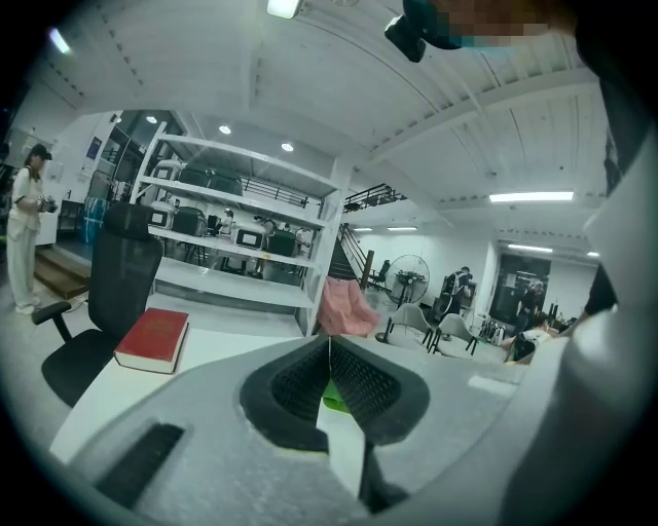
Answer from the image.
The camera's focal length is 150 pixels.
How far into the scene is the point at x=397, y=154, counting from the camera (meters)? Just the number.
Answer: 2.11
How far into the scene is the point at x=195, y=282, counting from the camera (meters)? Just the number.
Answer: 1.21
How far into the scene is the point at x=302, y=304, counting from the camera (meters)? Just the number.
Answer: 1.55
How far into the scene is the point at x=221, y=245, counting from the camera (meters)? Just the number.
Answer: 1.20
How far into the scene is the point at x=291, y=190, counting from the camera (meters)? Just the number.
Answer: 1.90
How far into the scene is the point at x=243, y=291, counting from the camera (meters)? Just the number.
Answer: 1.43
